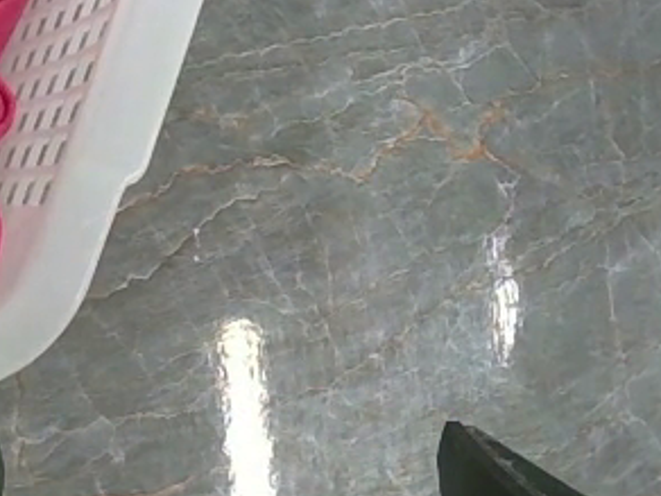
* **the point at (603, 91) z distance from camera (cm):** 38.6
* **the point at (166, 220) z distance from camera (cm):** 31.1
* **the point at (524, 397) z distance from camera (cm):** 36.8
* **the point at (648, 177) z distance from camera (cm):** 39.4
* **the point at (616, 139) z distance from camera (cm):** 38.8
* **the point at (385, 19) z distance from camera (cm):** 34.7
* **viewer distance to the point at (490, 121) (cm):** 36.4
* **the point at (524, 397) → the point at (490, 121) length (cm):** 11.2
